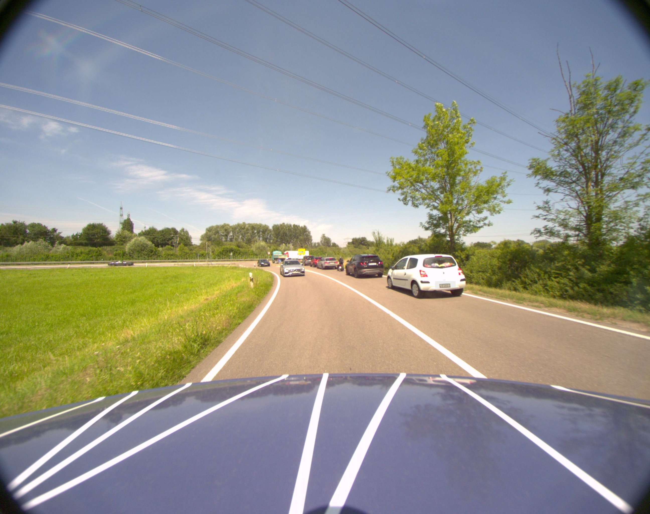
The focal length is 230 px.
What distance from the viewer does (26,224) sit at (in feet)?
242

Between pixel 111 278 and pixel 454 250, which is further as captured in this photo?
pixel 111 278

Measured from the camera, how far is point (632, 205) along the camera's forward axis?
6.97m

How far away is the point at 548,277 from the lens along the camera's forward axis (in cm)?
810

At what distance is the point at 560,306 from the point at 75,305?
813 inches

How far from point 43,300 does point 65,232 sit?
98630 mm

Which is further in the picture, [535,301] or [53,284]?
[53,284]

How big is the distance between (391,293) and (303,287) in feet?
17.2

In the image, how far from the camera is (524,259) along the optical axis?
9.90 metres

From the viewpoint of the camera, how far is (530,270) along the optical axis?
8.52m

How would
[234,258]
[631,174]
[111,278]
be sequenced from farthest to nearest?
1. [234,258]
2. [111,278]
3. [631,174]

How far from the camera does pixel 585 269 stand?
23.8 ft

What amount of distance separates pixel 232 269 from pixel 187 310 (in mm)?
31506

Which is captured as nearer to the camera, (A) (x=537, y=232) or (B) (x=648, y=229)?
(B) (x=648, y=229)

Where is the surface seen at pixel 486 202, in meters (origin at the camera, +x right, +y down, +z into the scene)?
(8.18, -2.91, 11.62)

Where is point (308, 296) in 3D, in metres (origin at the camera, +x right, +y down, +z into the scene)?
(-0.79, 1.59, 9.82)

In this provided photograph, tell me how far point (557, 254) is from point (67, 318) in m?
20.4

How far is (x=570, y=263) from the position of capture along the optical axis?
25.5ft

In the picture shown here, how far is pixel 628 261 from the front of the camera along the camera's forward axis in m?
6.23

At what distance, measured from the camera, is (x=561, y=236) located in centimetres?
906

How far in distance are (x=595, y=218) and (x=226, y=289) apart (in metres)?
17.2

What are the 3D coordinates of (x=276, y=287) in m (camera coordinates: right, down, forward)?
(-2.87, 1.64, 13.27)

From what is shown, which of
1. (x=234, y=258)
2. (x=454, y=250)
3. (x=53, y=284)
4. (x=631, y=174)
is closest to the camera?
(x=631, y=174)
